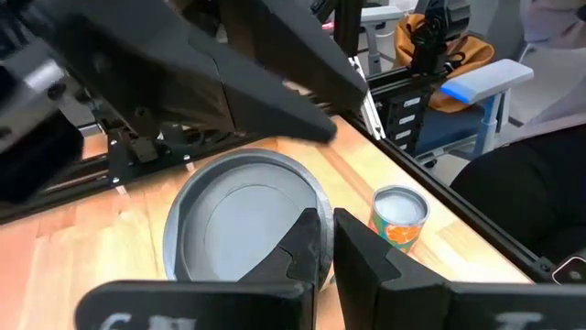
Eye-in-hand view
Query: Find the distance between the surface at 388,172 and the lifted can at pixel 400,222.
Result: roughly 14.1 cm
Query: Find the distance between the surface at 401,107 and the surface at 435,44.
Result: roughly 13.8 cm
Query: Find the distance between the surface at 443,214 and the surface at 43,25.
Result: roughly 42.9 cm
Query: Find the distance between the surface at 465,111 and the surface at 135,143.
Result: roughly 104.9 cm
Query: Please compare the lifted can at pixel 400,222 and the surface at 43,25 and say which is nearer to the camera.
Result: the surface at 43,25
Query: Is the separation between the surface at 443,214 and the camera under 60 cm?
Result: yes
